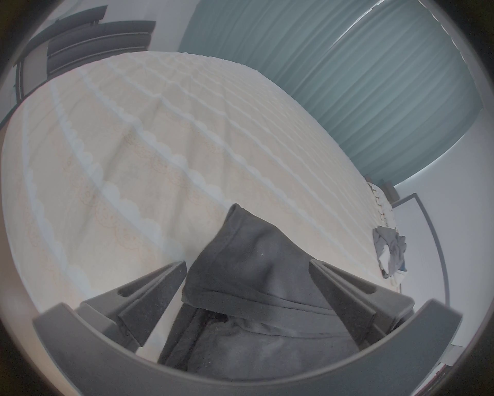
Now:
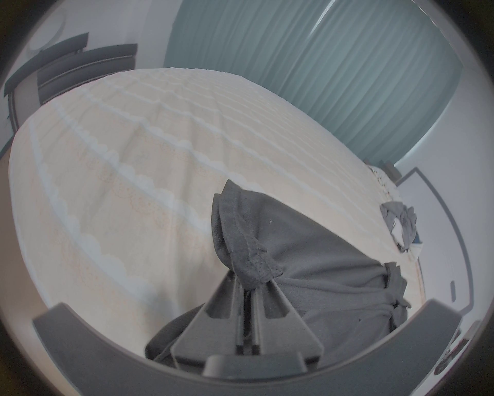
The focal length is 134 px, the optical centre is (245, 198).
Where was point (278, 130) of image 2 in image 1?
[286, 142]
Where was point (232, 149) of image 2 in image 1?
[233, 168]
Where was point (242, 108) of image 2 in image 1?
[252, 112]
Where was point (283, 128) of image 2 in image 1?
[292, 139]
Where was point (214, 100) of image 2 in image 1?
[223, 99]
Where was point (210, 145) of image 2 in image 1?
[208, 161]
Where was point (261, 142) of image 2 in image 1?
[266, 159]
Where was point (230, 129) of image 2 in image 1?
[235, 139]
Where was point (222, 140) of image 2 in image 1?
[223, 155]
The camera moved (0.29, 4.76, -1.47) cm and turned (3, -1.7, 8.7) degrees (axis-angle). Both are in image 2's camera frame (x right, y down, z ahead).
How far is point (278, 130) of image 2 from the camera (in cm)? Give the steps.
Match in image 1: (286, 142)
Lens distortion: too large to triangulate
Estimated depth ≈ 35.0 cm
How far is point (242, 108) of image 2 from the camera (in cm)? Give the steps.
Match in image 1: (252, 112)
Lens distortion: too large to triangulate
Estimated depth ≈ 34.3 cm
